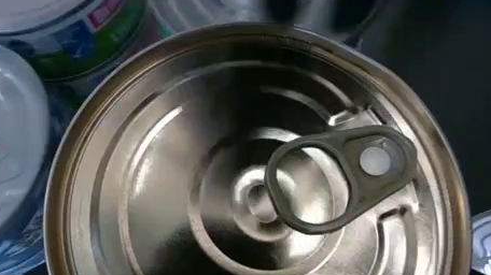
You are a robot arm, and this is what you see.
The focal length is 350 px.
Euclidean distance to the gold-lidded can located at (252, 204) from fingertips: 38 mm
